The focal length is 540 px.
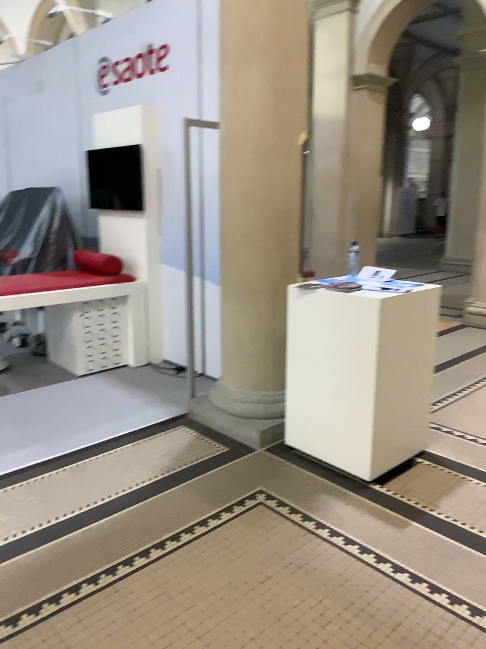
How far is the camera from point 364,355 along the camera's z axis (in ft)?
8.93

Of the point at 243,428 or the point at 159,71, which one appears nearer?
the point at 243,428

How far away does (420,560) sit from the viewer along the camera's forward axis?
2.22 m

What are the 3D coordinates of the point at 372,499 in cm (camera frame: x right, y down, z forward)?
(64, 90, 265)

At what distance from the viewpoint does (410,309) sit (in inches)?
111

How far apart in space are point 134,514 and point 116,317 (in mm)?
2382

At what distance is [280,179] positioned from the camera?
3162 millimetres

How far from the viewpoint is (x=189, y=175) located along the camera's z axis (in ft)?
14.0

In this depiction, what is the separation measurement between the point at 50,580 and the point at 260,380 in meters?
1.70

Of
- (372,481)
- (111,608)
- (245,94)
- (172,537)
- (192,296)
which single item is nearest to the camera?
(111,608)

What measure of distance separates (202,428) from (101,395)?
0.95 meters

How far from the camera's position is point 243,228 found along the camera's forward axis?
3.20 meters

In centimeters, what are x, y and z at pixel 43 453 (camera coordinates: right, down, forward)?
(-115, 79, 311)

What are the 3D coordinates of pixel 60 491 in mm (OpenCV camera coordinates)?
(-921, 885, 2729)

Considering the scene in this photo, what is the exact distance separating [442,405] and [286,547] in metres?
2.13

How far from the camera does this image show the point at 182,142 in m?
4.30

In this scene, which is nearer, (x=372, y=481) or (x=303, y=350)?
(x=372, y=481)

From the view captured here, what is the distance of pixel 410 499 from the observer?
2.65 meters

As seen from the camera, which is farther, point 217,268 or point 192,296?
point 192,296

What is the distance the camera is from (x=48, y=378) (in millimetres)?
4430

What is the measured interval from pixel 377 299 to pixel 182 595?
158 cm

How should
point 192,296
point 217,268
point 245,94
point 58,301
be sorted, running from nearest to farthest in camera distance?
point 245,94, point 217,268, point 58,301, point 192,296

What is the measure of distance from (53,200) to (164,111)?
4.44 feet
